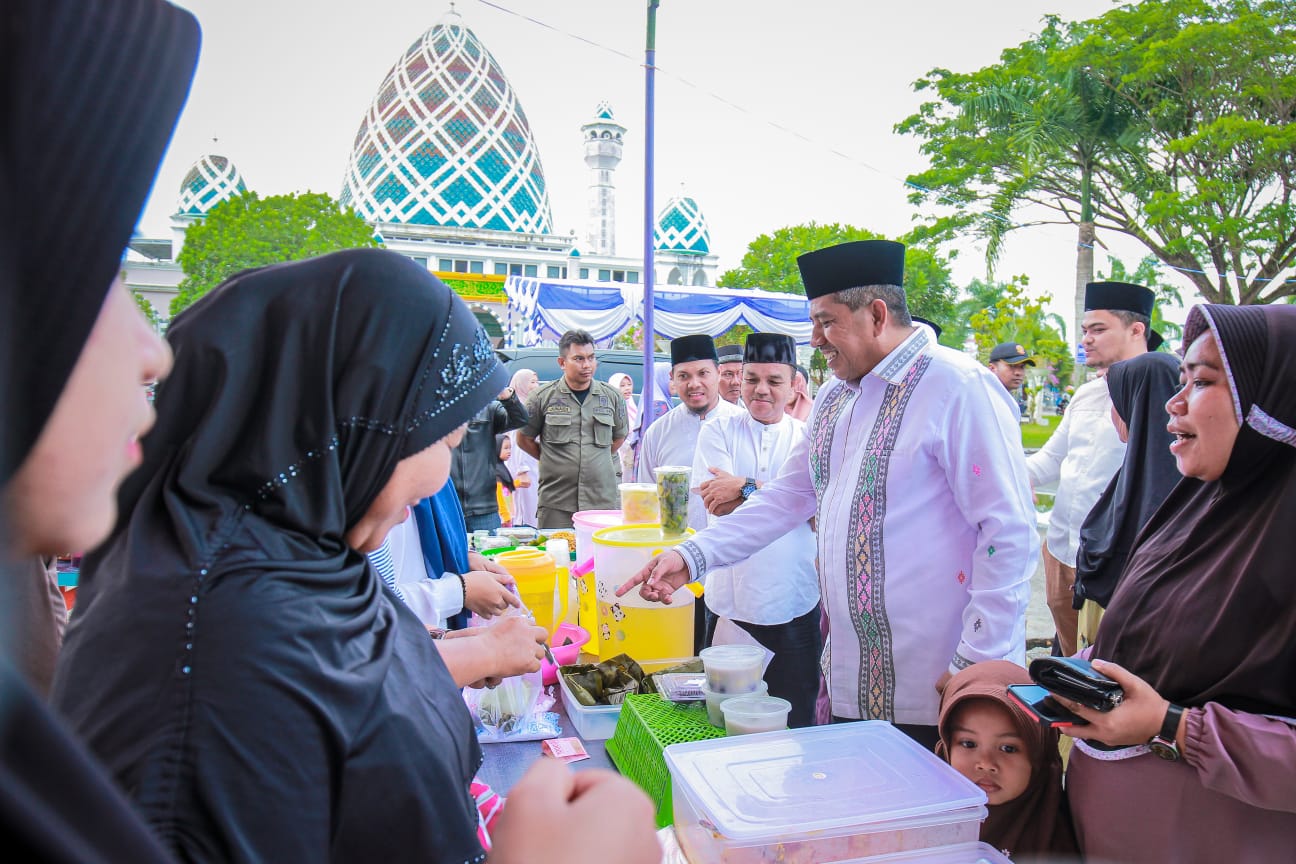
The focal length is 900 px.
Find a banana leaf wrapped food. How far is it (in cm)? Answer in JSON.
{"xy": [616, 679], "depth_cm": 165.8}
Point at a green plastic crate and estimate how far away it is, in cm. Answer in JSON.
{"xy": [653, 738], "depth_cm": 137.7}
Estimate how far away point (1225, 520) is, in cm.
128.7
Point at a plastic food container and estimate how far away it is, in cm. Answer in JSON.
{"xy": [586, 579], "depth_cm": 217.6}
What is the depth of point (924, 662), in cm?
167.5
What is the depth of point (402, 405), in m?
0.945
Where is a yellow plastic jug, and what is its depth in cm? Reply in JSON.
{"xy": [633, 609], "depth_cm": 186.7}
